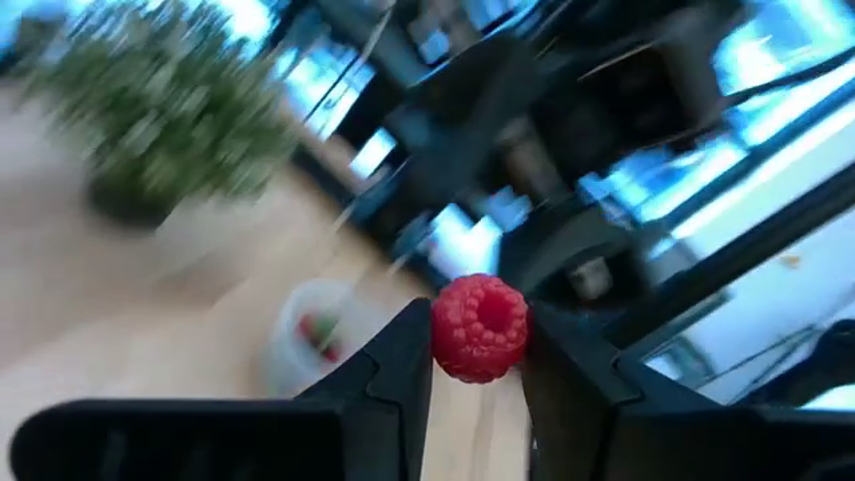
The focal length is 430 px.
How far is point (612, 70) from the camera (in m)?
0.206
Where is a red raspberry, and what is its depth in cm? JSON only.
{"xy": [478, 326], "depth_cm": 9.8}
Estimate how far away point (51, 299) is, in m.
0.324
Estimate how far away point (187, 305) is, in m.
0.397
